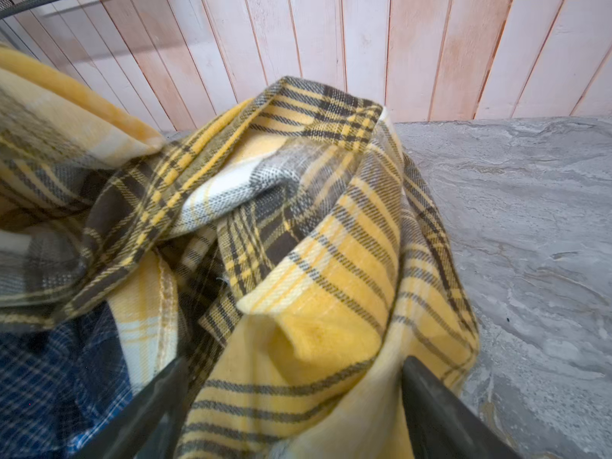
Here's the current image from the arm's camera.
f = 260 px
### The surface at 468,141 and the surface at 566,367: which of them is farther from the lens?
the surface at 468,141

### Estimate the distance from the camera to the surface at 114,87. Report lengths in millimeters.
around 565 millimeters

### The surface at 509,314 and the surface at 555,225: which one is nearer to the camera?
the surface at 509,314

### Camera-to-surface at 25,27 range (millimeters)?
around 505 millimeters

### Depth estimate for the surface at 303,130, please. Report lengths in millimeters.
around 142 millimeters

